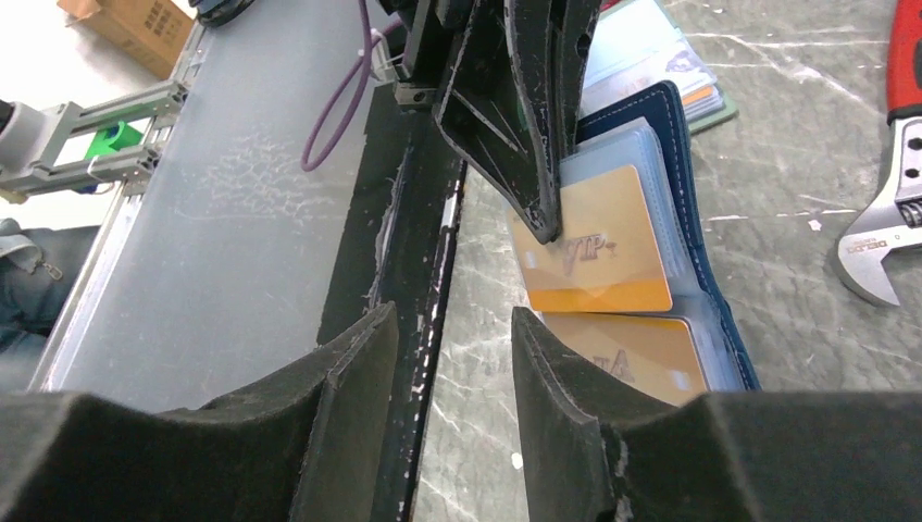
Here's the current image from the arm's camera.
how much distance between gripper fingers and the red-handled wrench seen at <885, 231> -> 27.2 cm
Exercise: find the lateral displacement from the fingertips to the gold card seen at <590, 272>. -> right 5.6 cm
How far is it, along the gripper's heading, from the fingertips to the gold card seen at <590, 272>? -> 4.0 cm
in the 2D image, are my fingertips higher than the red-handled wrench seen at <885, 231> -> no
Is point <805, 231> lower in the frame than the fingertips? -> no
